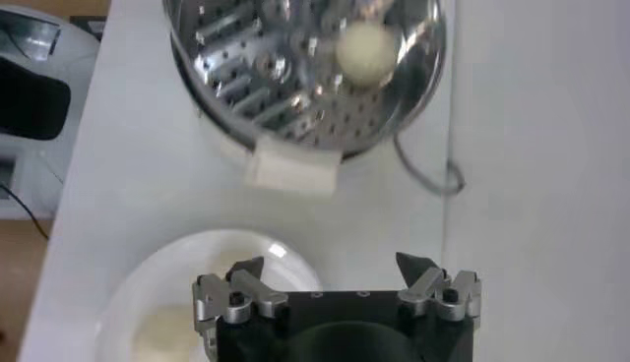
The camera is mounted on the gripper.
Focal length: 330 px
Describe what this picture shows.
A gripper with two metal-and-black fingers is above a white table holding a shiny perforated metal container with a round pale item in it and a white dish with pale contents.

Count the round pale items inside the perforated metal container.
Just one

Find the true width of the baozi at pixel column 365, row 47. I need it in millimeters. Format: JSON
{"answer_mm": 69}

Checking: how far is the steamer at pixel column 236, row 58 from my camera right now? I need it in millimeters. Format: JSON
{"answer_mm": 361}

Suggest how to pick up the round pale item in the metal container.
Grip its sides gently, without squeezing

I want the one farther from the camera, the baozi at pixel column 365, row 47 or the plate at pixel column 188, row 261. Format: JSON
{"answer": "plate"}

